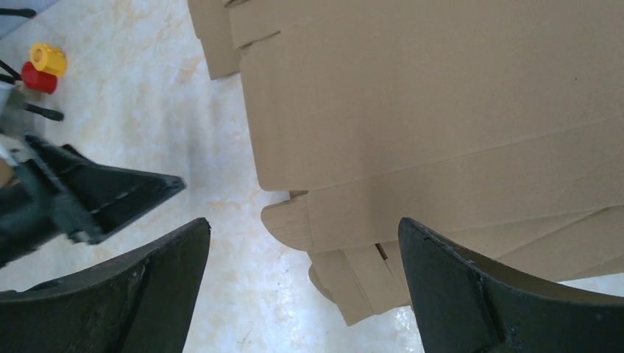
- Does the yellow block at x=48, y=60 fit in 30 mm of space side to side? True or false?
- false
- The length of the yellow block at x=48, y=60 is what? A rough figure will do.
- Measured end to end, the yellow block at x=48, y=60 is approximately 7 cm.
